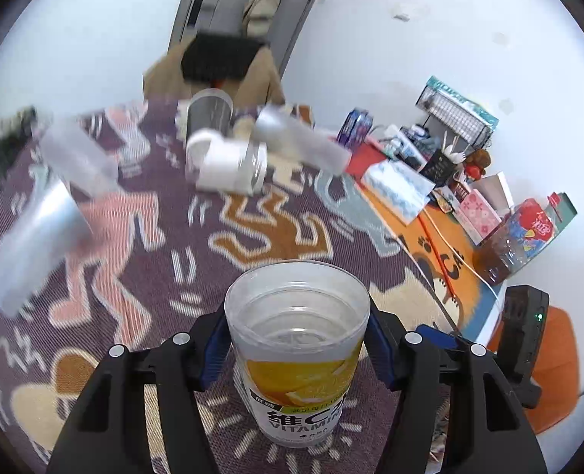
### how much further back is point <224, 293> compared to point <216, 422>
Report lengths in centimetres. Number only.
8.4

### How far off is point <383, 164> from whoever took this picture in centimetres? Number only.
45.6

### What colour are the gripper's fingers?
The gripper's fingers are black.

### Measure point <383, 164> to the yellow lemon label at <300, 382>, straight line. Report lengths in centimetres. Number only.
47.1

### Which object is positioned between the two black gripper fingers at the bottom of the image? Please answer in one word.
Container

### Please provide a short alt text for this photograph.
A wide-angle view shows a gripper around a container above a patterned surface, with assorted items along the right side.

